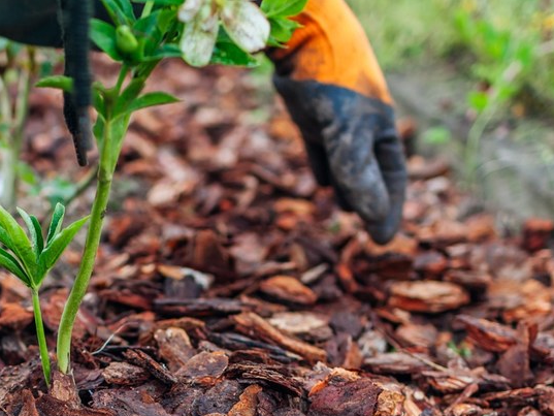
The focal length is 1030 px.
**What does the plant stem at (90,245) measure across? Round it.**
1 cm

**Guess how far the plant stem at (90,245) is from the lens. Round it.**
65 cm

